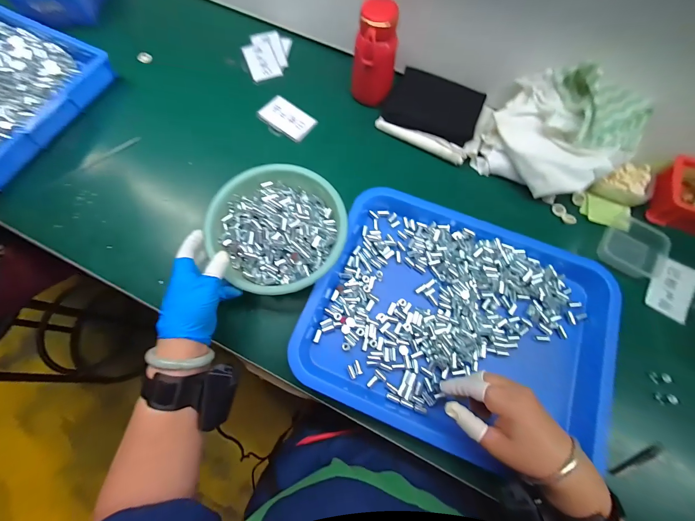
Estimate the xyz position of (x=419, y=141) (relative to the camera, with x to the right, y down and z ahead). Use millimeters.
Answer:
(124, -206, 526)

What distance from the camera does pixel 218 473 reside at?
44.15 inches

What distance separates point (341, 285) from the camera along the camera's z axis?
433 millimetres

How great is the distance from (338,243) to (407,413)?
0.234 meters

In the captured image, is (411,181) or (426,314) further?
(411,181)

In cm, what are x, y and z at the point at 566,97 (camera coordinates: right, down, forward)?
(31.5, -23.5, 43.9)

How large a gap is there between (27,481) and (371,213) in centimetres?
161.2

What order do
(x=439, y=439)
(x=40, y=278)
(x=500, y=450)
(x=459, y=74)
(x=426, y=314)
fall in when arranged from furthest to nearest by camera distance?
(x=40, y=278)
(x=459, y=74)
(x=426, y=314)
(x=439, y=439)
(x=500, y=450)

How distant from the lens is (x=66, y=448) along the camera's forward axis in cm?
114.4

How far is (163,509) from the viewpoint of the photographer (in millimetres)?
287

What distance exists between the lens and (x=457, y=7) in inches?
20.05

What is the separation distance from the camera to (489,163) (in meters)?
0.501

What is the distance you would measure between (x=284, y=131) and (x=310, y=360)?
0.385 m

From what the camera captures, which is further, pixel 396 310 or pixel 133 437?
pixel 396 310

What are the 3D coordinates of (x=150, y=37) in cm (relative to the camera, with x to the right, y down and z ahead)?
(-38.7, -44.0, 59.9)

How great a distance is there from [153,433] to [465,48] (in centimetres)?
70.5

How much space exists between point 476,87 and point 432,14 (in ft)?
0.507

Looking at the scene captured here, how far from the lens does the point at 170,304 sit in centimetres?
33.3

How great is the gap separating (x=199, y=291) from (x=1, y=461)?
58.59 inches

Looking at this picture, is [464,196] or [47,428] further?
[47,428]

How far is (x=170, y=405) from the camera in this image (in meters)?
0.318

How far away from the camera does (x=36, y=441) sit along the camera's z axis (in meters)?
1.128

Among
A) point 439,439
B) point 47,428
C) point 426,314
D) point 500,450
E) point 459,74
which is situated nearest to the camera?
point 500,450
